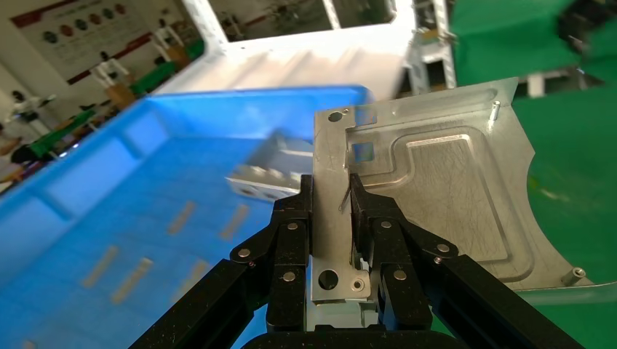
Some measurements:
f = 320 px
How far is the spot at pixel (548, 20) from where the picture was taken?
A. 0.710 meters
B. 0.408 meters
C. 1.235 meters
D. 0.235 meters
C. 1.235 meters
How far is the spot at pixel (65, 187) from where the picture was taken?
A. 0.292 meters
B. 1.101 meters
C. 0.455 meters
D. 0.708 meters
C. 0.455 meters
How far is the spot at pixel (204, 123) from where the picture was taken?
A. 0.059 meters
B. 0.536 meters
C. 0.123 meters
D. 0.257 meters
B. 0.536 meters
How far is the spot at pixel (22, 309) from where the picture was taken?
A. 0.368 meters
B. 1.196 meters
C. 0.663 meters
A. 0.368 meters
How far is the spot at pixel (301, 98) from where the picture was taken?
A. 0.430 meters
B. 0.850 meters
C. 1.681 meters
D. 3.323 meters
A. 0.430 meters
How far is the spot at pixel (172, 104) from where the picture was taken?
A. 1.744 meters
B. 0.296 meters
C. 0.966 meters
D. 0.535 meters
D. 0.535 meters
